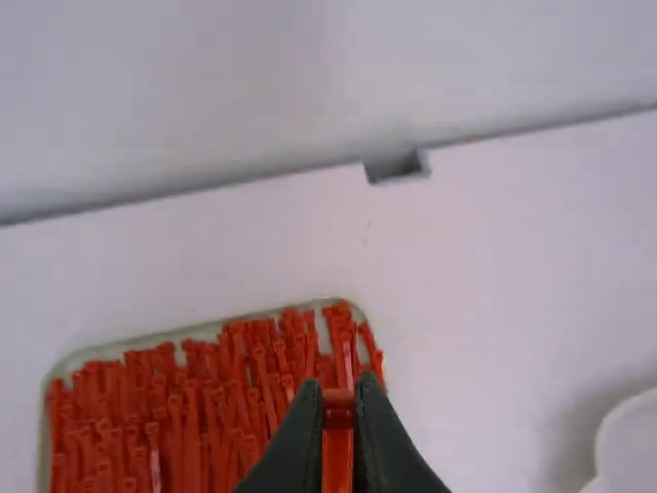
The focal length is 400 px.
the spot at (324, 309) depth:
34 centimetres
distant one of the spot at (338, 188), the spot at (130, 79):
the spot at (338, 188)
distance between the spot at (16, 105) and the spot at (193, 314):
20 centimetres
the spot at (526, 298) distance to camera:
36 centimetres
the spot at (16, 105) distance to camera:
28 centimetres
3D distance between the spot at (271, 260) and the spot at (324, 309):
7 centimetres
